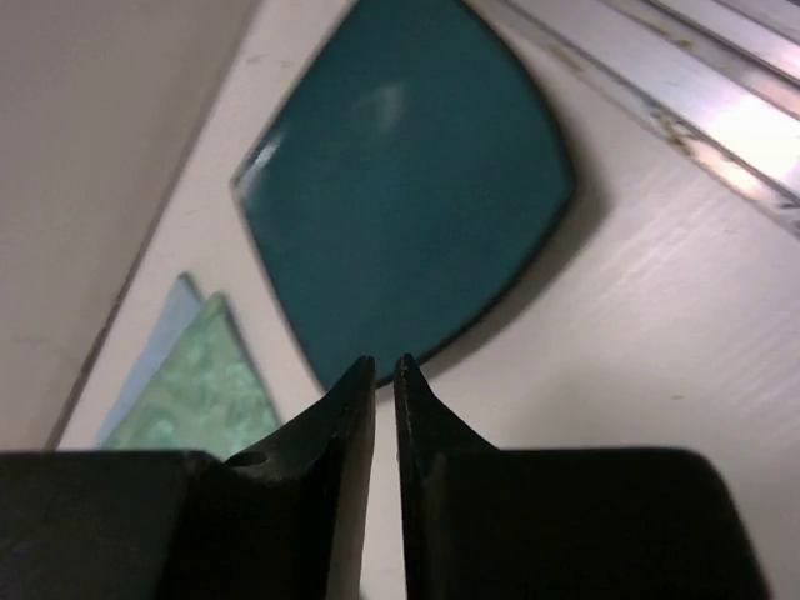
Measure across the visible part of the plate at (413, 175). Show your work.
Physical size ≈ 17.8 cm
Edge pixels: (279, 300), (519, 60)
Apparent size = sqrt((519 - 279)^2 + (300 - 60)^2) = 339 px
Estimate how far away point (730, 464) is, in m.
0.164
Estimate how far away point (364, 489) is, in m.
0.122
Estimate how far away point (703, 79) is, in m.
0.175
